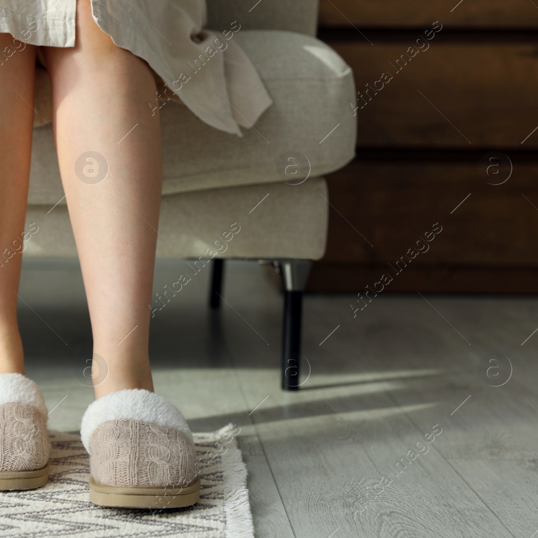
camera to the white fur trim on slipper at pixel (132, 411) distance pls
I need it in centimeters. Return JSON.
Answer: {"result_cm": 91.9}
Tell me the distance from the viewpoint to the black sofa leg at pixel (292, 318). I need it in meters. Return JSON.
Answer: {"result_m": 1.307}
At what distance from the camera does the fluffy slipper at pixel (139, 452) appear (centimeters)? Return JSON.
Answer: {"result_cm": 88.1}
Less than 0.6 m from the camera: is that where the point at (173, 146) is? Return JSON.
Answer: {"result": false}
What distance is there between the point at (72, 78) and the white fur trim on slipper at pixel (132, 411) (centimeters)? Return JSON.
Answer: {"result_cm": 33.0}
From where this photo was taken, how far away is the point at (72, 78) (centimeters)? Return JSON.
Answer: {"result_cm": 95.6}
